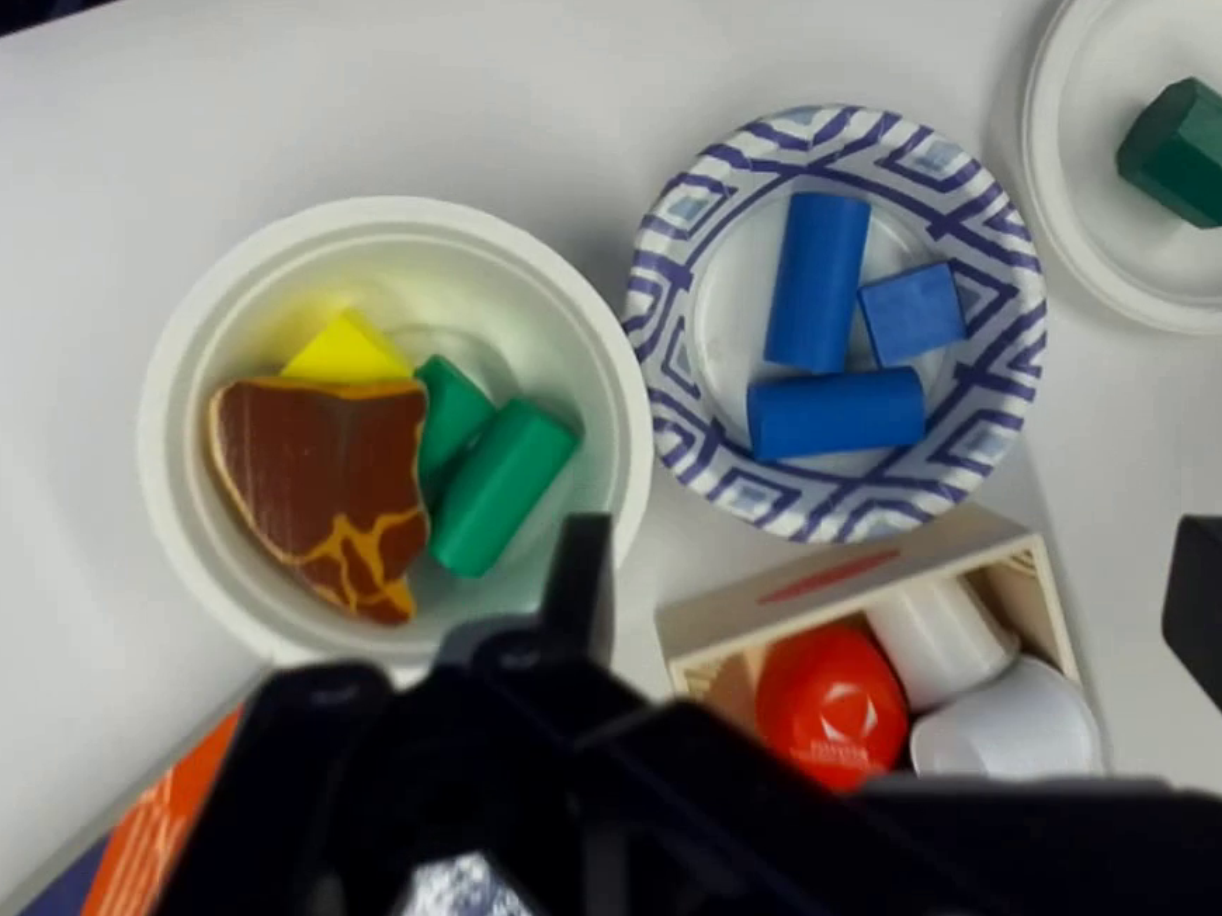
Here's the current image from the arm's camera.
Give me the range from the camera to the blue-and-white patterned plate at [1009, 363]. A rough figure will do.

Around 382 mm

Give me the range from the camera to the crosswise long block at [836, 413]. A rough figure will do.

Around 378 mm

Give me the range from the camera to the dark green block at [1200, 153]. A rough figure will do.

Around 368 mm

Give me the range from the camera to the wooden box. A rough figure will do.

Around 367 mm

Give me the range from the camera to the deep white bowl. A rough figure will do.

Around 311 mm

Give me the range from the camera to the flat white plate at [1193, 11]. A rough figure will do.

Around 396 mm

